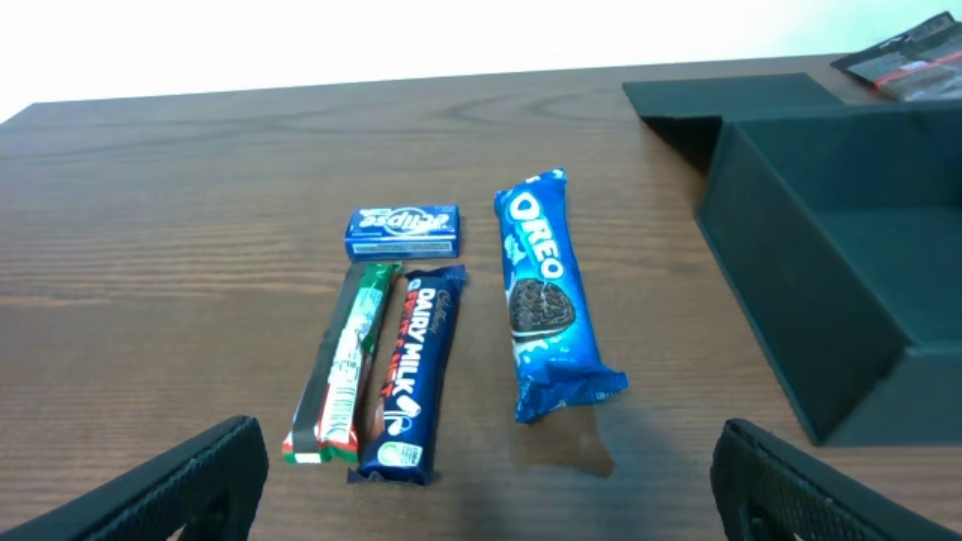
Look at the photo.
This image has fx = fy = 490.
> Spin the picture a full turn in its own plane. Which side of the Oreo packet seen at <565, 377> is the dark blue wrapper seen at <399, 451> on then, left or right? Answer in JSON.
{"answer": "left"}
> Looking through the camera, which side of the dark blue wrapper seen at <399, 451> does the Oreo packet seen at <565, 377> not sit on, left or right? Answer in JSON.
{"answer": "left"}
